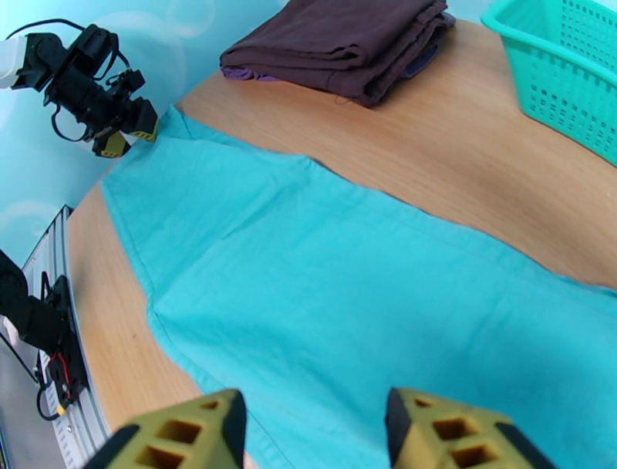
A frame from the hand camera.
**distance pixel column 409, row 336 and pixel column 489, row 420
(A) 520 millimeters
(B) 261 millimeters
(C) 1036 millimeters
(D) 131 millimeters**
D

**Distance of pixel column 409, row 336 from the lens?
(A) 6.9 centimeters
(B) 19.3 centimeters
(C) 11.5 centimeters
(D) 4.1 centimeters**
B

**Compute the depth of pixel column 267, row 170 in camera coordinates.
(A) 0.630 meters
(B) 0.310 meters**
B

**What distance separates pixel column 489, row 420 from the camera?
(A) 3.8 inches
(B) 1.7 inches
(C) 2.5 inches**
C

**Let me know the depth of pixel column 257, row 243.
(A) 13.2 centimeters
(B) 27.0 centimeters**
B

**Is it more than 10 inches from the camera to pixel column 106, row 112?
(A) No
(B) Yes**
B

